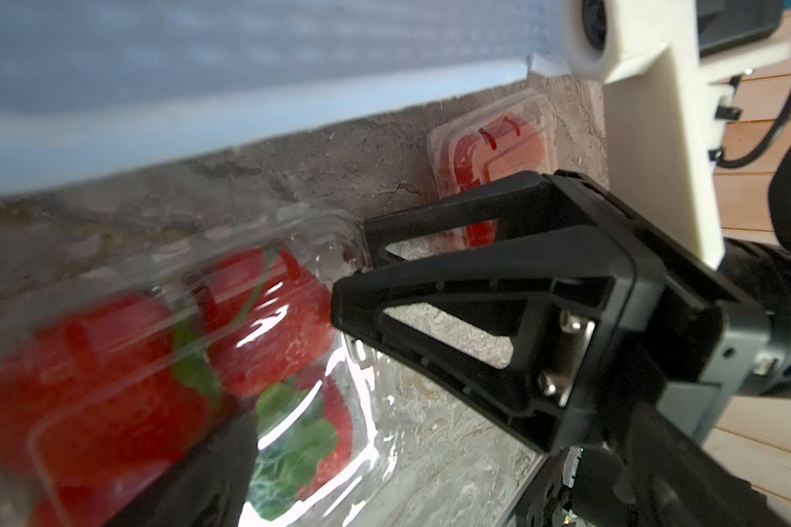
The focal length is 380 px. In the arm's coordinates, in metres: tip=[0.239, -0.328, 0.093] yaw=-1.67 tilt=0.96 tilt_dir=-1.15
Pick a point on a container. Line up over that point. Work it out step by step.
Container: at (64, 392)
Where the gripper would land: (278, 343)
Gap right in the picture ≈ -0.059 m
Gap up in the picture ≈ 0.008 m (as if seen from straight overhead; perspective puts the point's pixel below the landing spot)
Picture right, in the arm's axes = (cos(yaw), sin(yaw)) = (cos(-1.67), sin(-1.67)) = (-0.099, -0.995)
Picture up, in the arm's axes = (-sin(yaw), cos(yaw)) = (0.995, -0.099)
Move = gap right · picture right + gap up · picture up = -0.059 · (-0.099, -0.995) + 0.008 · (0.995, -0.099) = (0.014, 0.058) m
New position = tip + move = (0.239, -0.328) + (0.014, 0.058) = (0.253, -0.270) m
Length of the move = √(0.014² + 0.058²) = 0.060 m
Lined up already (within 0.02 m)? 0.060 ≥ 0.02, so no
